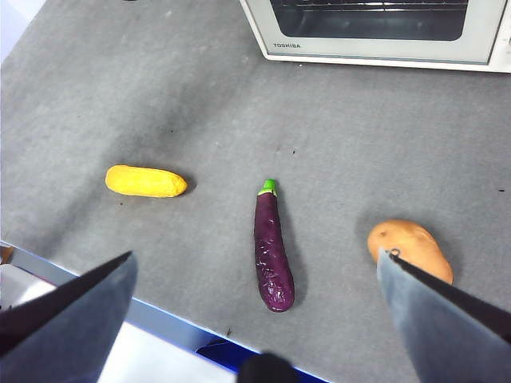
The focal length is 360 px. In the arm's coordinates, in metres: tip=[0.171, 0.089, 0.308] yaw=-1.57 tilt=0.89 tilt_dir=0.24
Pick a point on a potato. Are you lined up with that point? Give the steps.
Potato: at (409, 248)
Spot straight below the gripper: (335, 340)
Gap right in the image: about 0.083 m
Gap up in the image: about 0.076 m
Image right, in the arm's axes = (cos(yaw), sin(yaw)) = (cos(-1.57), sin(-1.57)) = (0.001, -1.000)
Image up, in the arm's axes = (-sin(yaw), cos(yaw)) = (1.000, 0.001)
Move = gap right * image right + gap up * image up = 0.083 * (0.001, -1.000) + 0.076 * (1.000, 0.001) = (0.076, -0.083) m
New position = tip + move = (0.171, 0.089) + (0.076, -0.083) = (0.247, 0.006) m
Length of the move = sqrt(0.076^2 + (-0.083)^2) = 0.113 m
Lined up (within 0.02 m)? 0.113 >= 0.02, so no
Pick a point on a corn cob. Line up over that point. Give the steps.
Corn cob: at (145, 180)
Spot straight below the gripper: (335, 340)
Gap right in the image: about -0.240 m
Gap up in the image: about 0.207 m
Image right, in the arm's axes = (cos(yaw), sin(yaw)) = (cos(-1.57), sin(-1.57)) = (0.001, -1.000)
Image up, in the arm's axes = (-sin(yaw), cos(yaw)) = (1.000, 0.001)
Move = gap right * image right + gap up * image up = -0.240 * (0.001, -1.000) + 0.207 * (1.000, 0.001) = (0.207, 0.240) m
New position = tip + move = (0.171, 0.089) + (0.207, 0.240) = (0.378, 0.329) m
Length of the move = sqrt(0.207^2 + 0.240^2) = 0.317 m
Already lined up (within 0.02 m)? 0.317 >= 0.02, so no
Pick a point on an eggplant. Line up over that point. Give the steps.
Eggplant: at (271, 251)
Spot straight below the gripper: (335, 340)
Gap right in the image: about -0.059 m
Gap up in the image: about 0.090 m
Image right, in the arm's axes = (cos(yaw), sin(yaw)) = (cos(-1.57), sin(-1.57)) = (0.001, -1.000)
Image up, in the arm's axes = (-sin(yaw), cos(yaw)) = (1.000, 0.001)
Move = gap right * image right + gap up * image up = -0.059 * (0.001, -1.000) + 0.090 * (1.000, 0.001) = (0.090, 0.059) m
New position = tip + move = (0.171, 0.089) + (0.090, 0.059) = (0.261, 0.148) m
Length of the move = sqrt(0.090^2 + 0.059^2) = 0.108 m
Already lined up (within 0.02 m)? 0.108 >= 0.02, so no
